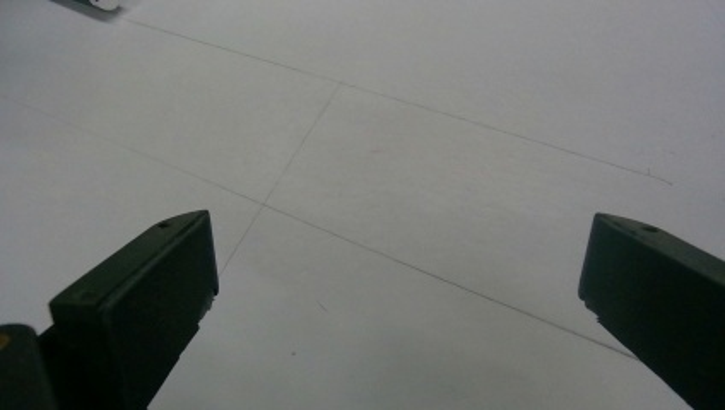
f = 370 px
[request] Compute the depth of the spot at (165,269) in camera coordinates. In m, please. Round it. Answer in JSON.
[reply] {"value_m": 0.07}
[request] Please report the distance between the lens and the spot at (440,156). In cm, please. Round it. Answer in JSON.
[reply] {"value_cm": 20}
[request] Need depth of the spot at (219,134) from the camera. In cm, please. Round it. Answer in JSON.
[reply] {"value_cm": 22}
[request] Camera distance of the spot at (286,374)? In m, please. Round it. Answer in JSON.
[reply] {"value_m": 0.16}
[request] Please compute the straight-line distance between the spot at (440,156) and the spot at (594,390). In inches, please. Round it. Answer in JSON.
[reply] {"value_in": 5}
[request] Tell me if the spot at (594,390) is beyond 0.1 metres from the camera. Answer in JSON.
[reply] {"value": true}
